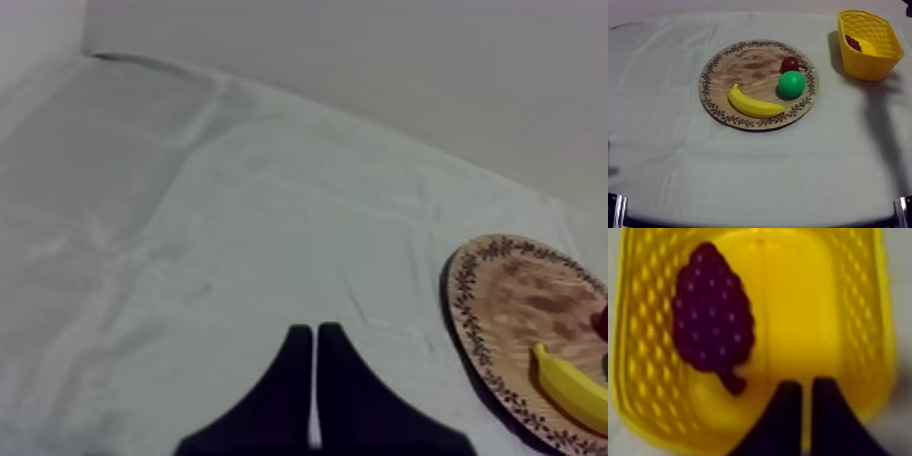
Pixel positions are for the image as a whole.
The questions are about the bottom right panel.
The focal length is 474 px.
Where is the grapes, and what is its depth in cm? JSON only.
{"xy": [712, 312], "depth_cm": 34.2}
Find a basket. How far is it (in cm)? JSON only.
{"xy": [877, 263], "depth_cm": 29.9}
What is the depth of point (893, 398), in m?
0.375
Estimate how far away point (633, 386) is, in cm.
29.4
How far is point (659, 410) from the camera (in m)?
0.306
